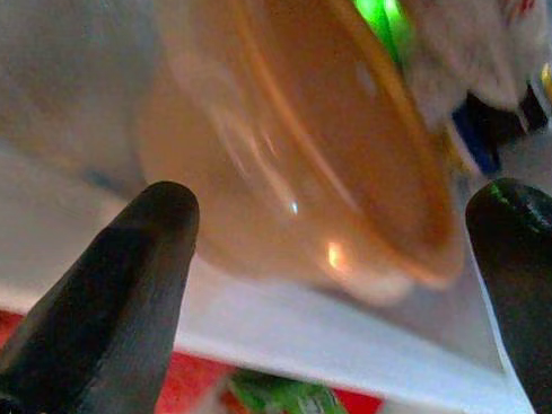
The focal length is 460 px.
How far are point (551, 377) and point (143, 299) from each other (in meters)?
0.064

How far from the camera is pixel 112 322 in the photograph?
0.204 ft

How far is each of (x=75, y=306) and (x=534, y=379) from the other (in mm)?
73

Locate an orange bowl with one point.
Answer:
(309, 142)

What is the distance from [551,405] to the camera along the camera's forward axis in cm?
7.1

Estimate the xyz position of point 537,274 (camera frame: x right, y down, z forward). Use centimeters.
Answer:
(4.2, 1.1, 7.2)

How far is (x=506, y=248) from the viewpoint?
0.083 metres

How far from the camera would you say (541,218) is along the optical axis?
0.250 feet

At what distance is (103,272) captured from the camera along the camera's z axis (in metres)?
0.068

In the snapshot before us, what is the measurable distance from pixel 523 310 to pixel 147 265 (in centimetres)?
6.3

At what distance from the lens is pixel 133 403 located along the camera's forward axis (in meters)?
0.069

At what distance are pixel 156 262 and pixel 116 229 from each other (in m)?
0.010

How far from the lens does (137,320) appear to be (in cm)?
6.7

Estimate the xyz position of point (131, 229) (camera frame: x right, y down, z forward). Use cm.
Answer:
(-2.4, 0.4, 7.8)

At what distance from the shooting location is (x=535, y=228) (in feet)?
0.247
